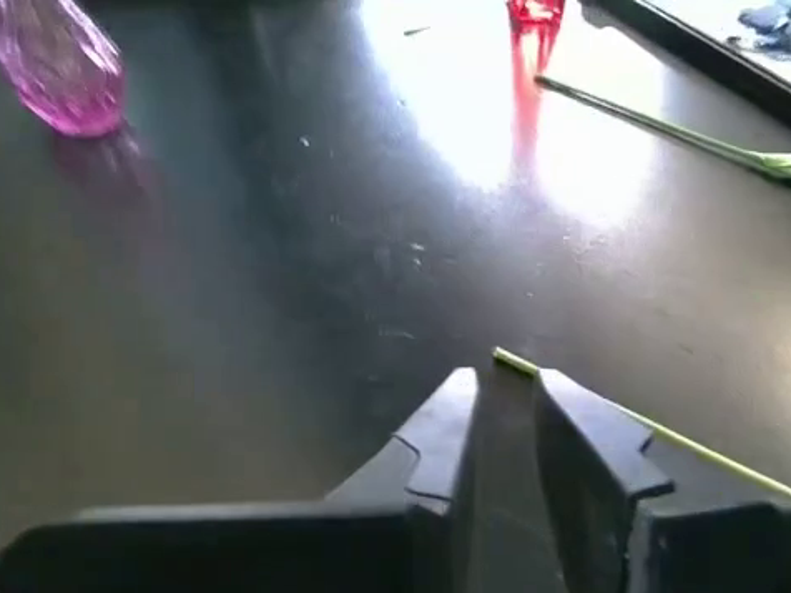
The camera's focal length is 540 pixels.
1. Distance, please: fingertips to the small purple vase seen at (60, 67).
Options: 337 millimetres | 230 millimetres
337 millimetres
